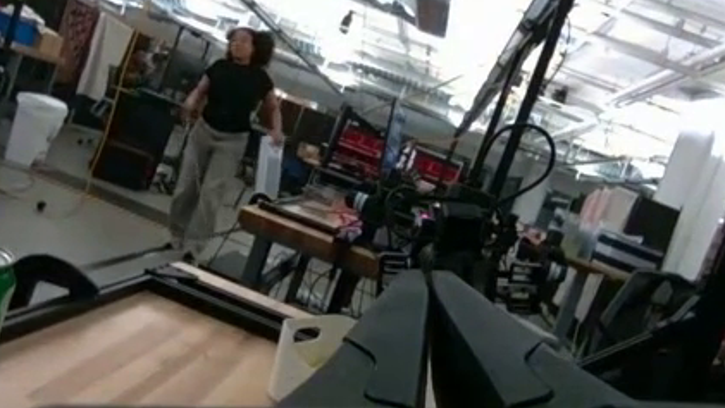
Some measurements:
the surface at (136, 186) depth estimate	5.680 meters
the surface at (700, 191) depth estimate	4.487 meters
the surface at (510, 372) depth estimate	0.066 meters
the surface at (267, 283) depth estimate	2.325 meters
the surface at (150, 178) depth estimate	5.687 meters
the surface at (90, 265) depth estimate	3.368 meters
